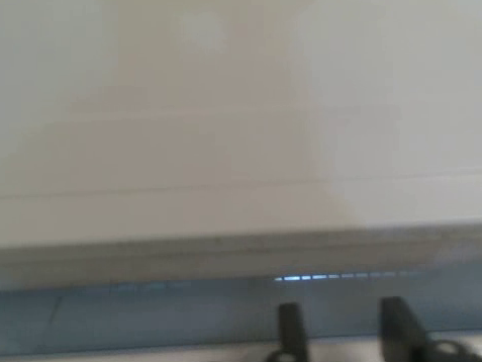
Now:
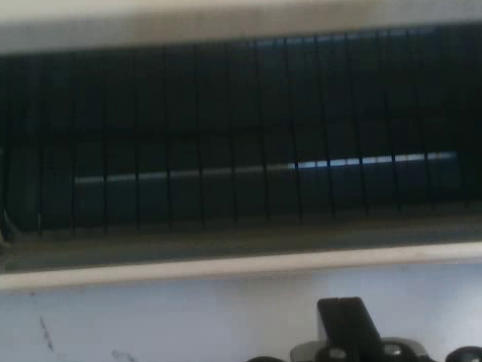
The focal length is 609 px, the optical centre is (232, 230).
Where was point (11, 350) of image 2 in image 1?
out of view
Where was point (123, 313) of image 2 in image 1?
out of view
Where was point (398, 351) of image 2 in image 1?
on the gripper
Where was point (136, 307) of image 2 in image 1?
out of view
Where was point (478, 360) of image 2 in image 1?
on the gripper
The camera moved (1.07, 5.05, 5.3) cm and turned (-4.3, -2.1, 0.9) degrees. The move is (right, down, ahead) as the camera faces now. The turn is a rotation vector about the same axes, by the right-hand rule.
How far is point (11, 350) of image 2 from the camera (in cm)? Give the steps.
In image 1: out of view, so can't triangulate
Depth ≈ 45.4 cm
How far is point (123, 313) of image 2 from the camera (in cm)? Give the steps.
In image 1: out of view, so can't triangulate
Depth ≈ 46.0 cm
